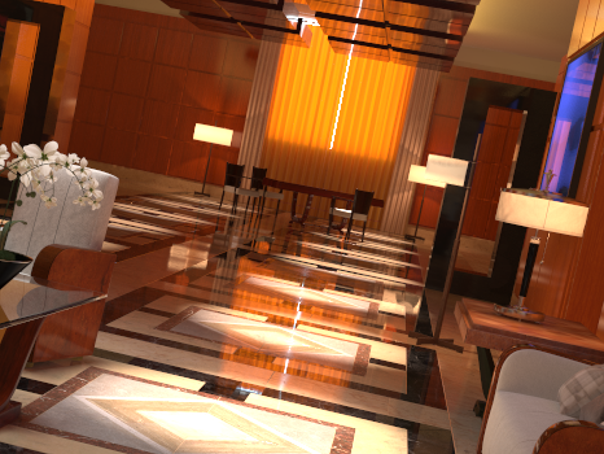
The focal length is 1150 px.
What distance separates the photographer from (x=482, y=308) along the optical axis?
6484mm

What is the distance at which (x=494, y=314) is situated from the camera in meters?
6.26

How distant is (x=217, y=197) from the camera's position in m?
25.3

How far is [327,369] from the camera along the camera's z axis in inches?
277

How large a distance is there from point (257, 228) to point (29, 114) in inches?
197

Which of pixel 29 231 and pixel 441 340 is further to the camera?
pixel 441 340

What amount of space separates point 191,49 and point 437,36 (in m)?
9.65

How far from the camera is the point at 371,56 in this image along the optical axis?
21.5 m

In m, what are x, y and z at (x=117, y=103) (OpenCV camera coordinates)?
(-4.16, -2.80, 25.69)

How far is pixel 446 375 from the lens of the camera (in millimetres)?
7736

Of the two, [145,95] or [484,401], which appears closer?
[484,401]

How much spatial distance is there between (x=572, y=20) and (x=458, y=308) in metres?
13.4

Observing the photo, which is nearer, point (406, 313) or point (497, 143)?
point (406, 313)

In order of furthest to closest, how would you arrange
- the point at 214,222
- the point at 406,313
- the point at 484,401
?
the point at 214,222
the point at 406,313
the point at 484,401

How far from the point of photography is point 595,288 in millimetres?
8785

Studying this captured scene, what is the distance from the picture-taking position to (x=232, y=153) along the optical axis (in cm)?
2551

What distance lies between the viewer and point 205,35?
25467 mm

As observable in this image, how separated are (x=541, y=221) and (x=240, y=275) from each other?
5.38 meters

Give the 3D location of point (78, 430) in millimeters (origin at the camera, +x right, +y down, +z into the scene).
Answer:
(-885, 807, 4484)

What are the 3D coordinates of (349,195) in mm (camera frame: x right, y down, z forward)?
(819, -559, 20570)

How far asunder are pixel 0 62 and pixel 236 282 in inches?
213

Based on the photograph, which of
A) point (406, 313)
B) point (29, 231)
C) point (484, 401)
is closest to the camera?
point (29, 231)

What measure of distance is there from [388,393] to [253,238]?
948cm
